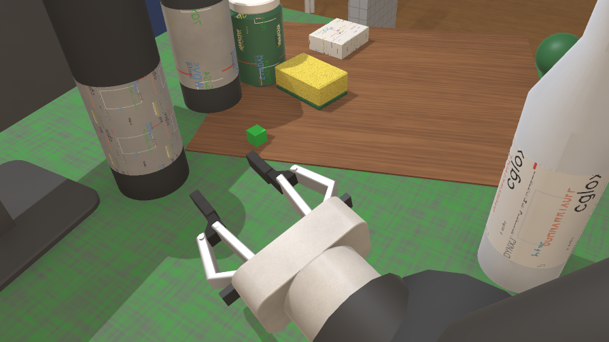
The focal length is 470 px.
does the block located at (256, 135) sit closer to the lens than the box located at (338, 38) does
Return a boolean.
true
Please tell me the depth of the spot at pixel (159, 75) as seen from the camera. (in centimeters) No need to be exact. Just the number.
49
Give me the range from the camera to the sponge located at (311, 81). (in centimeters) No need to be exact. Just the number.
68
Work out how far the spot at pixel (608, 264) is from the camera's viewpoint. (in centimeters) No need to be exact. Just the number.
20
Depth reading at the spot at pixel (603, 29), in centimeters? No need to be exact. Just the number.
30
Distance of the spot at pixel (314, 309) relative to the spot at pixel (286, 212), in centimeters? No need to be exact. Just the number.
24
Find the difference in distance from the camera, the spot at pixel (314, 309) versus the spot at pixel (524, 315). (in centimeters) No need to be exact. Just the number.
8
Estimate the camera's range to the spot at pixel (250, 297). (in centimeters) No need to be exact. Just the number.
32
